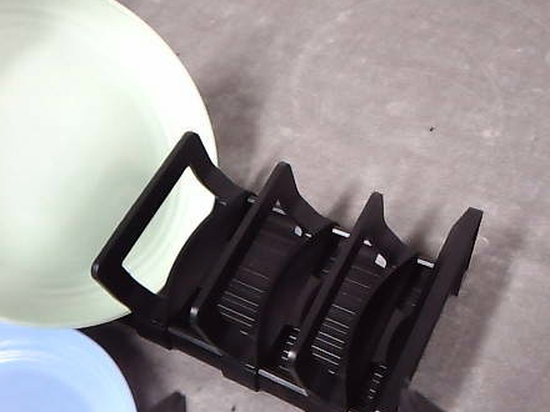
[request] If a curtain were drawn across the photo starting from the right edge, would the green plate at <18, 145> be hidden before the centre is?
A. yes B. no
[reply] B
[request] To move the green plate at <18, 145> toward the middle of the image, do I slide it right or left?
A. right B. left
[reply] A
